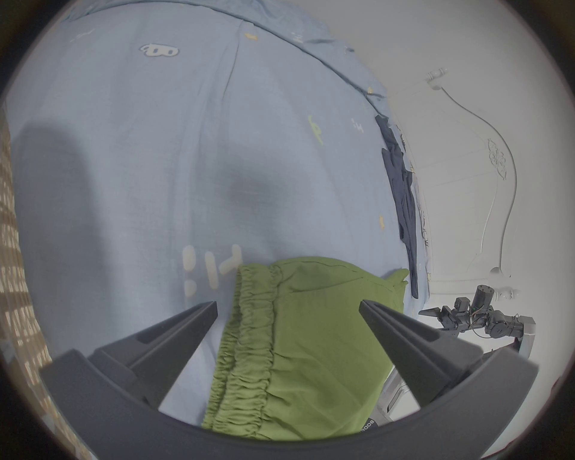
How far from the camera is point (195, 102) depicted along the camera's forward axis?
10.3 cm

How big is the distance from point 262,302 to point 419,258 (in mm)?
786

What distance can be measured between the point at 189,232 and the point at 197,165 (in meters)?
0.05

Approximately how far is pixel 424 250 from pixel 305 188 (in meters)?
0.91

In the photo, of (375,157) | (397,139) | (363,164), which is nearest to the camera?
(363,164)

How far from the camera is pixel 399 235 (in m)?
0.37

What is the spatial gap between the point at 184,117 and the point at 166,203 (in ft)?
0.25

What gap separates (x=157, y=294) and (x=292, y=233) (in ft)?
0.39

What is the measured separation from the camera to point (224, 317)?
0.10 meters

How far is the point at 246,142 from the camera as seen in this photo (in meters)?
0.13

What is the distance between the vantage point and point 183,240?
91mm

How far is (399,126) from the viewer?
77.3cm

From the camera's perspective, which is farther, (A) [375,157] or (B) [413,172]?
(B) [413,172]

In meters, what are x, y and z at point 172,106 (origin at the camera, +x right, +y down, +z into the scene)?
(-0.099, -0.106, 0.090)

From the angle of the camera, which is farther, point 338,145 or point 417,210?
point 417,210

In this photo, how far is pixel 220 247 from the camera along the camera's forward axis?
0.348ft

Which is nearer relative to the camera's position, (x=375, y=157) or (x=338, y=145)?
(x=338, y=145)

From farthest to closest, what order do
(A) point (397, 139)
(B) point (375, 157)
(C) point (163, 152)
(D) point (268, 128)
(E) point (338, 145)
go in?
(A) point (397, 139) → (B) point (375, 157) → (E) point (338, 145) → (D) point (268, 128) → (C) point (163, 152)

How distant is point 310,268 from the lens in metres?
0.14

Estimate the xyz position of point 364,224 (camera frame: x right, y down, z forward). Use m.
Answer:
(0.129, -0.009, 0.243)

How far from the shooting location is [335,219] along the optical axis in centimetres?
19.1

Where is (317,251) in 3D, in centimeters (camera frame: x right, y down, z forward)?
(3.2, 2.3, 16.5)
